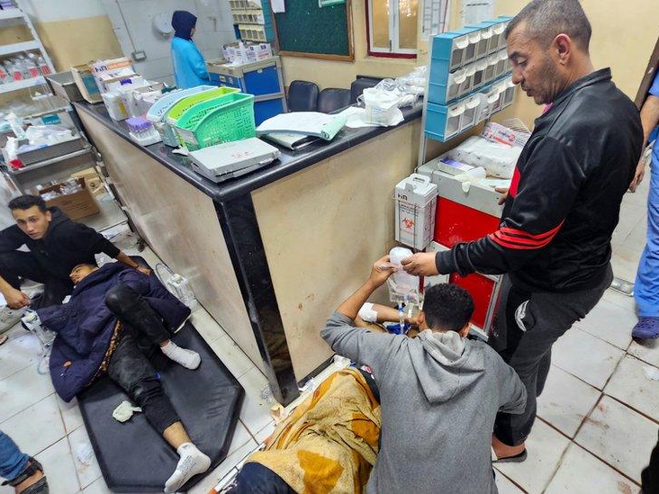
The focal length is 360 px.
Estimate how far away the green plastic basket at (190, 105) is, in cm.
145.5
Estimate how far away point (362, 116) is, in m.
1.610
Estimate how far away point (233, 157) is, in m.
1.235
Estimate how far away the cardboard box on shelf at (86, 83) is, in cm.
239.8
